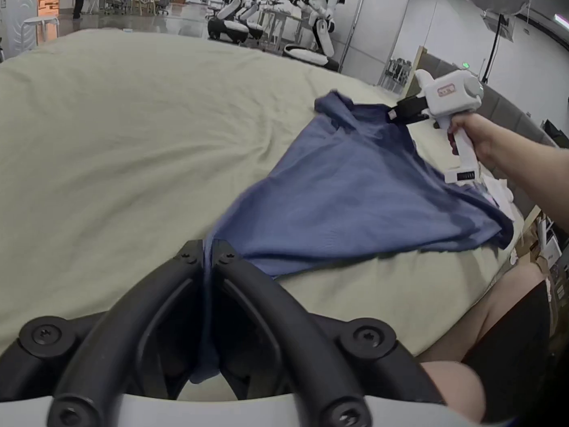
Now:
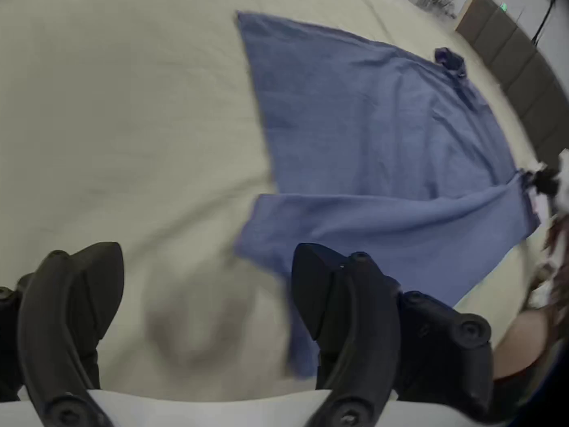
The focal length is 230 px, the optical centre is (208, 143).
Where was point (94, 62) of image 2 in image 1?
[119, 96]
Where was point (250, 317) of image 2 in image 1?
[205, 204]
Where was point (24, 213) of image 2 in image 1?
[69, 151]
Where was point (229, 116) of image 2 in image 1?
[197, 125]
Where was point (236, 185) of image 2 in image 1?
[198, 150]
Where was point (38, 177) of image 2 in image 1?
[83, 137]
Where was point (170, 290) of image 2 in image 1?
[158, 186]
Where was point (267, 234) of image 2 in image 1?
[215, 169]
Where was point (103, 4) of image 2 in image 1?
[122, 69]
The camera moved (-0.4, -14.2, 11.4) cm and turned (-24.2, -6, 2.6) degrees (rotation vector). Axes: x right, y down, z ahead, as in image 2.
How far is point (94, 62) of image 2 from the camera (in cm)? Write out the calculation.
Same point in image 1: (119, 96)
Lens distortion: too large to triangulate
Depth: about 21.4 cm
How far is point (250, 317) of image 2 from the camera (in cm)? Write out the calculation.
Same point in image 1: (205, 204)
Lens distortion: too large to triangulate
Depth: about 11.2 cm
